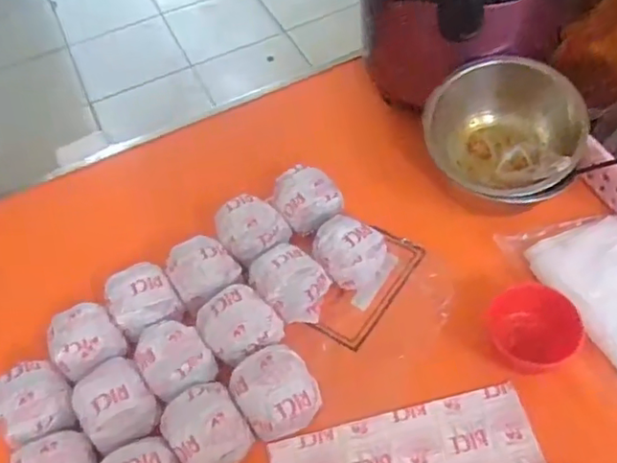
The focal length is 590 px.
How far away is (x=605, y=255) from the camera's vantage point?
22.41 inches

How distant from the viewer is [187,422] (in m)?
0.542

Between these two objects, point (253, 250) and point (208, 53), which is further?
point (208, 53)

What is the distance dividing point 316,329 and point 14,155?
2089 mm

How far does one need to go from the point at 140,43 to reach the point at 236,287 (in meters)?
2.247

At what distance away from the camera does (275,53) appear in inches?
93.18

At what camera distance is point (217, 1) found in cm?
270.8

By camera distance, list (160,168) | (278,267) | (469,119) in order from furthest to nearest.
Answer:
(160,168), (469,119), (278,267)

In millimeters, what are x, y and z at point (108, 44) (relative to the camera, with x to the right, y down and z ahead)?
(-853, -801, 2632)

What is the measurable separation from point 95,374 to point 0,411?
0.092 meters

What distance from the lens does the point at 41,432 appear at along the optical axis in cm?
57.0

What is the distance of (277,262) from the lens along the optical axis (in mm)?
637

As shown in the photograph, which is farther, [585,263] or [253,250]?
[253,250]

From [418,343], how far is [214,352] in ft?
0.696

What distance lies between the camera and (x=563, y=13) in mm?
675

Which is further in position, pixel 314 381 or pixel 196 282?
pixel 196 282

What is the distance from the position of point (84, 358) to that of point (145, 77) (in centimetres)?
208.9

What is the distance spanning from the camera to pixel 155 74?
252.8 cm

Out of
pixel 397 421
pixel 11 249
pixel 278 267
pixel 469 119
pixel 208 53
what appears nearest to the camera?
pixel 397 421

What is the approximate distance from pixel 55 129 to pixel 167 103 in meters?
0.470

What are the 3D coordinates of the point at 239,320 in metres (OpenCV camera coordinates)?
(-0.069, 0.091, 0.601)

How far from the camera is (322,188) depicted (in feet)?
2.232

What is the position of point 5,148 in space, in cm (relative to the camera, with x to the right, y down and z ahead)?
(-114.7, -31.4, 234.2)
